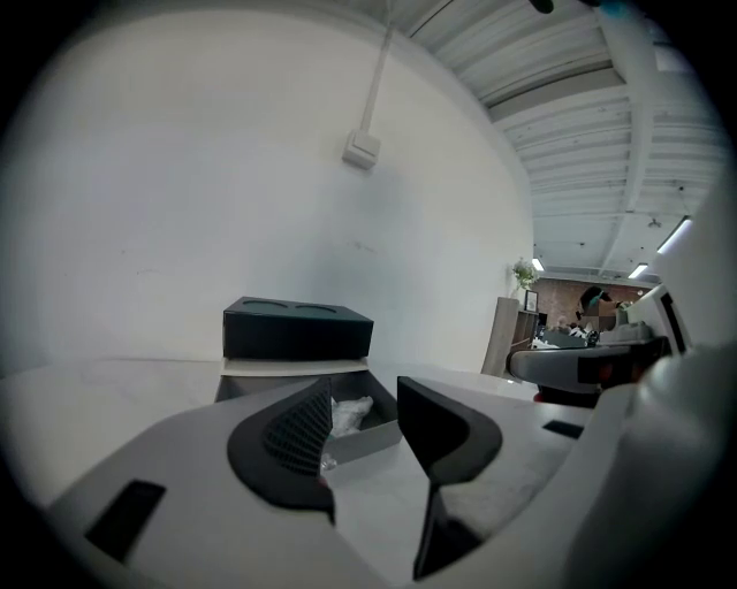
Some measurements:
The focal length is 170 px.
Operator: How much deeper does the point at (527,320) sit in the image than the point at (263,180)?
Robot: around 75.0 cm
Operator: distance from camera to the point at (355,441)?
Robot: around 15.9 cm
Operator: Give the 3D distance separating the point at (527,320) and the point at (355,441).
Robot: around 153.0 cm
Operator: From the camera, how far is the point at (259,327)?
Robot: around 22.1 cm
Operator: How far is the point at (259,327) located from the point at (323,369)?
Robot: around 11.8 cm
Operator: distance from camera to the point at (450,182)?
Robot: around 59.9 cm
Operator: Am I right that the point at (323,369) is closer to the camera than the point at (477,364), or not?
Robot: yep
